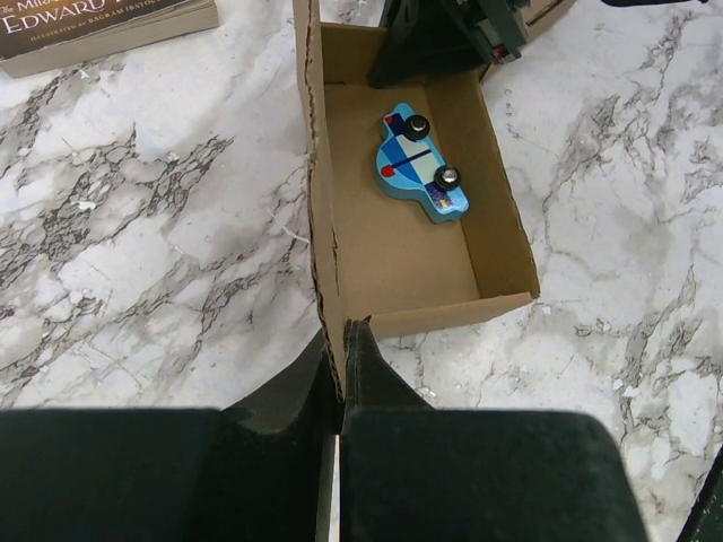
depth at point (659, 353) ... 0.305 meters
extra depth of point (364, 32) over point (359, 358) ... 0.151 meters
point (128, 38) distance from lens ... 0.270 meters
point (571, 369) depth value ... 0.288 meters
depth of point (223, 146) ... 0.275 meters
point (525, 244) depth (from camera) ... 0.236 meters
point (364, 32) → point (571, 369) length ... 0.246 meters
